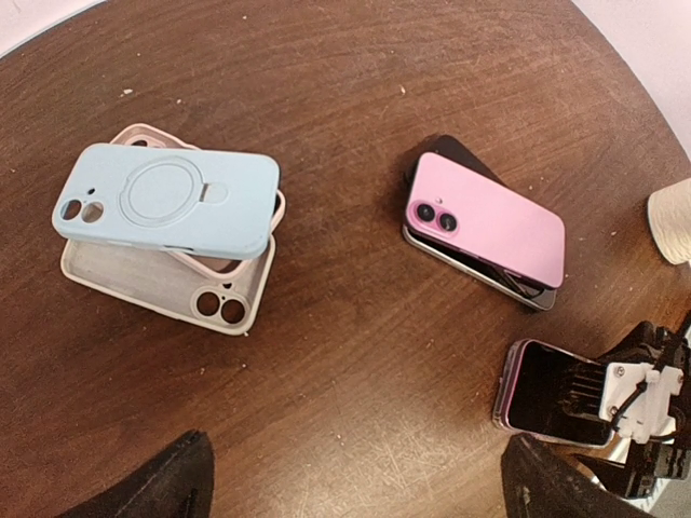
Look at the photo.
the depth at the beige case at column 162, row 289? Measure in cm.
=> Its depth is about 22.2 cm.
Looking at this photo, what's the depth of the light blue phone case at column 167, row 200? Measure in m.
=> It's 0.202 m away.
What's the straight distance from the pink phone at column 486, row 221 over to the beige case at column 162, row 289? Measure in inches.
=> It's about 9.4 in.
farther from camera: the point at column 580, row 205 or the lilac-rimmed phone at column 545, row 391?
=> The point at column 580, row 205 is more distant.
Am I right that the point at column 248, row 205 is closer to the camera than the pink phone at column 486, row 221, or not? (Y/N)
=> Y
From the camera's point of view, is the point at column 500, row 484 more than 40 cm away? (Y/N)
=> N
